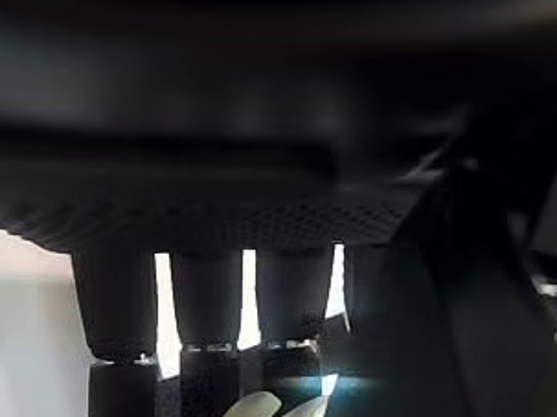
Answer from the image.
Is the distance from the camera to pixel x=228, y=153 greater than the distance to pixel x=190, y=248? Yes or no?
no
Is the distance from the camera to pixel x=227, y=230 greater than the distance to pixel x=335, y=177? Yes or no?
yes
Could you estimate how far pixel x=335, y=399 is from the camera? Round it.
7 cm
